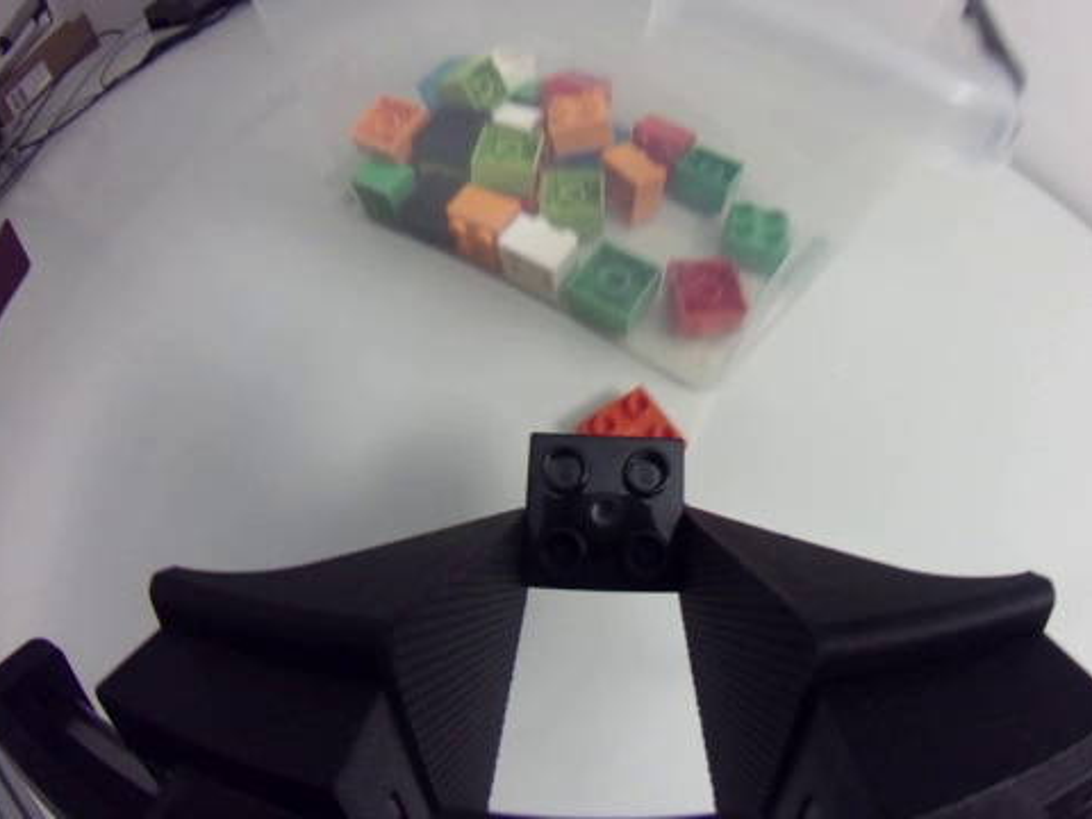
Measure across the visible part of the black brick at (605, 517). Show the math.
Real size ≈ 2.8 cm
Endpoints: (603, 587), (609, 437)
Apparent size = √((609 − 603)² + (587 − 437)²) = 150 px
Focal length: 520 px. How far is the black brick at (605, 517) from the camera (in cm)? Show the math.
Depth = focal length × real size ÷ apparent size = 520 × 2.8 ÷ 150 = 9.7 cm
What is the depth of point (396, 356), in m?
0.229
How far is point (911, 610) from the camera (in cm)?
4.3
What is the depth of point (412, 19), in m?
0.115
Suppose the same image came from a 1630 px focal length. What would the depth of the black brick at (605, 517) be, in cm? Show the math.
Depth = focal length × real size ÷ apparent size = 1630 × 2.8 ÷ 150 = 30.4 cm
